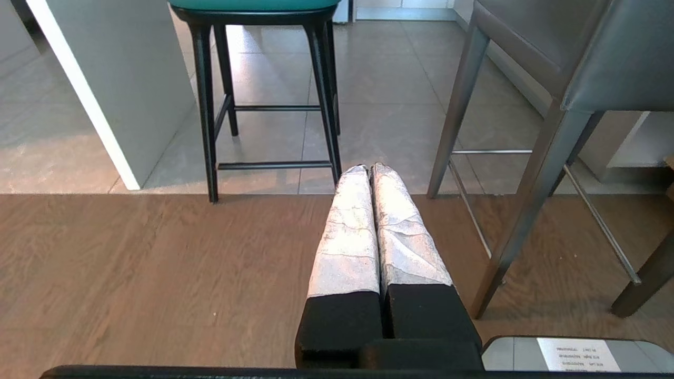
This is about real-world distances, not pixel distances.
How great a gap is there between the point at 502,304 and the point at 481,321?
7.7 centimetres

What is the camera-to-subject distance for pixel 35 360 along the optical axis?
73.0 cm

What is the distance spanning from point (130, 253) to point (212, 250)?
220mm

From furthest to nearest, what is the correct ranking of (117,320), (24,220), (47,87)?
(47,87) > (24,220) > (117,320)

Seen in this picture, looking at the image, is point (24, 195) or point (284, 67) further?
point (284, 67)

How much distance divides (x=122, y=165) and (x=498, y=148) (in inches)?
51.10

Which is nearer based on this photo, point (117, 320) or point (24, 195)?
point (117, 320)

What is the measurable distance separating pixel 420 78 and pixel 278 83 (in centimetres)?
72.7

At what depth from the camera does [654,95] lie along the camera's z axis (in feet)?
1.484

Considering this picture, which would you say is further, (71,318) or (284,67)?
(284,67)

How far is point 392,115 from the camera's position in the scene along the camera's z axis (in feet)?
4.904

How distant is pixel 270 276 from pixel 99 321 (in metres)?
0.403

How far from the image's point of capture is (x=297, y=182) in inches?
45.75

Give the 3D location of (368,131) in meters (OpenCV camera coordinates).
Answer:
(0.124, -0.257, 1.404)

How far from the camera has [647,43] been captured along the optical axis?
40.9cm

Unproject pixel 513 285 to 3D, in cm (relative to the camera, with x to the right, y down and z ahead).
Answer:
(45.3, 23.5, 88.1)

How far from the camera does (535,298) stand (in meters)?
0.853

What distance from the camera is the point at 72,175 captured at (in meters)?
1.164

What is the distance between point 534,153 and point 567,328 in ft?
1.657

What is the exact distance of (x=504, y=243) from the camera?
0.653m

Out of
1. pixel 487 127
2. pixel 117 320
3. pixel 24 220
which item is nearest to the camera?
pixel 117 320

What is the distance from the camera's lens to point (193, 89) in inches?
63.96

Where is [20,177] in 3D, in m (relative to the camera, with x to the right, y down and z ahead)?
(-1.079, -0.058, 1.158)
